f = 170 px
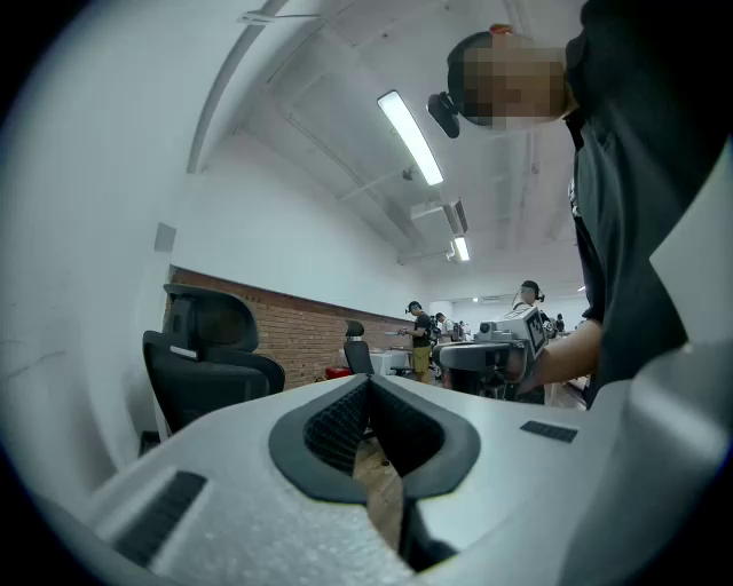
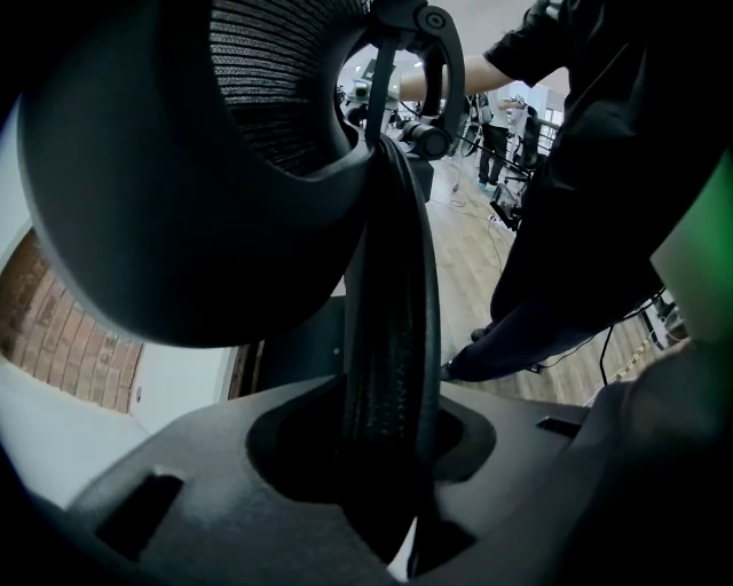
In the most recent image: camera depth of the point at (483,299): 1.08 metres.
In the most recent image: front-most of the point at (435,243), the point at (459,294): The point at (459,294).
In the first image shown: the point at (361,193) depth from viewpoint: 2.53 metres.
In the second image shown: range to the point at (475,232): 1.43 metres.
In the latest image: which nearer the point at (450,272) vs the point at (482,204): The point at (450,272).
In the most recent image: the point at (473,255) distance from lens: 1.30 metres.
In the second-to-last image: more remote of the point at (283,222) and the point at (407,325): The point at (407,325).
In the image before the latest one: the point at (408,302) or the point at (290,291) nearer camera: The point at (290,291).
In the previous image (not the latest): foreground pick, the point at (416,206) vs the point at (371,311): The point at (416,206).
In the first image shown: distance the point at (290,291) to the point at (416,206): 2.22 metres.
